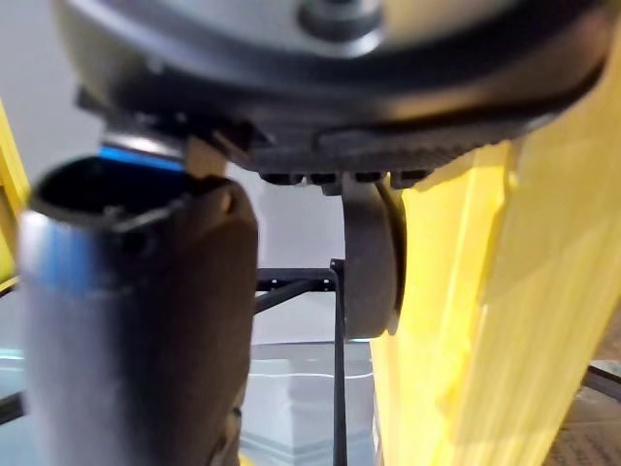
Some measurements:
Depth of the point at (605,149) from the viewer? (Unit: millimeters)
The depth is 74 mm.

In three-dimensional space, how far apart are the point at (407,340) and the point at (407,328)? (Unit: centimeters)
Straight line: 0.7 cm.

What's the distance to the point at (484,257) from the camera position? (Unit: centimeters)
About 9.7 cm.

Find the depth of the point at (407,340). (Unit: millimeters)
The point at (407,340) sits about 171 mm away.

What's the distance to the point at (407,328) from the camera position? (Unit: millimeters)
Looks like 172 mm.

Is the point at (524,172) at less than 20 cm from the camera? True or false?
true

